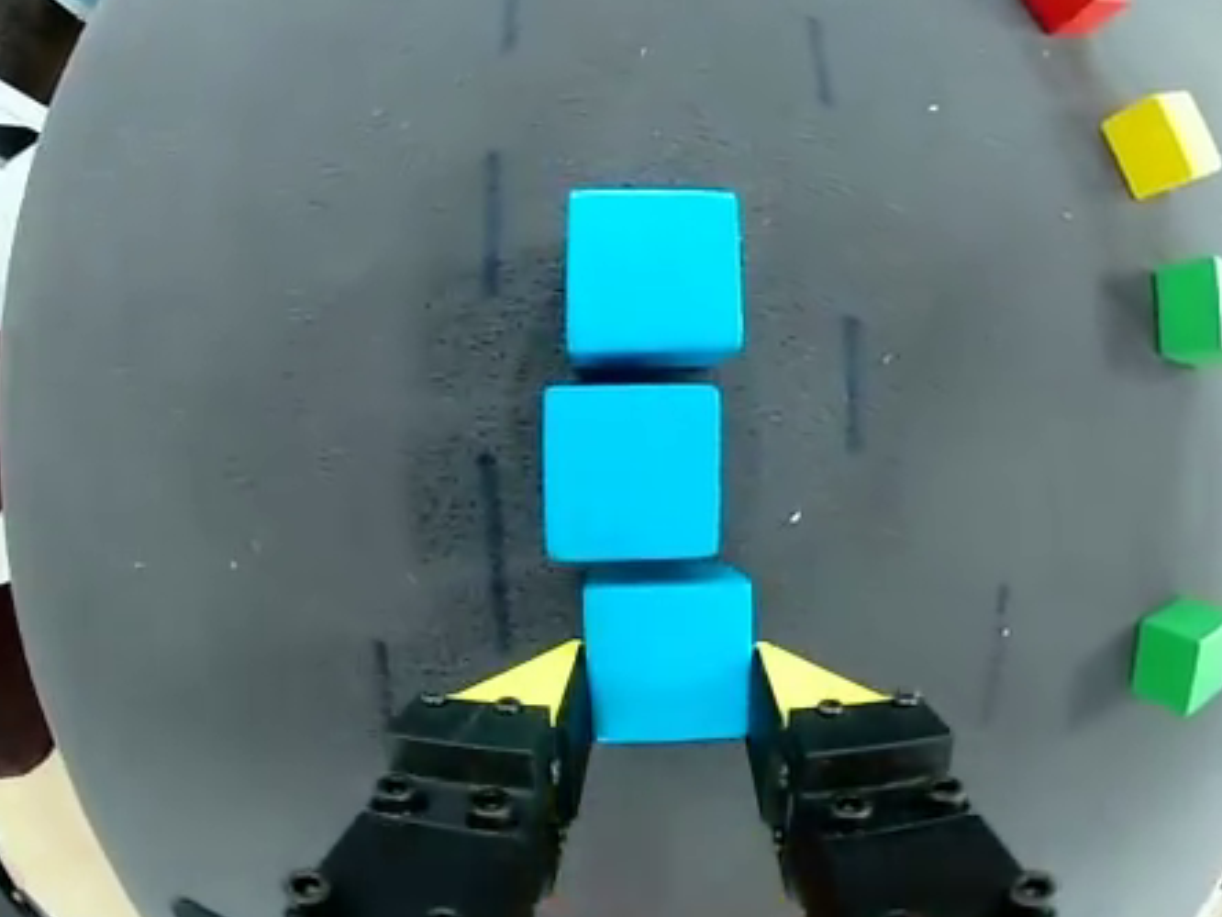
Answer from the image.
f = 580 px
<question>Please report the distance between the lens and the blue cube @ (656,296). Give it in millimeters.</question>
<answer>97</answer>
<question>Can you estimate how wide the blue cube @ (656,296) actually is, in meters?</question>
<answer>0.030</answer>
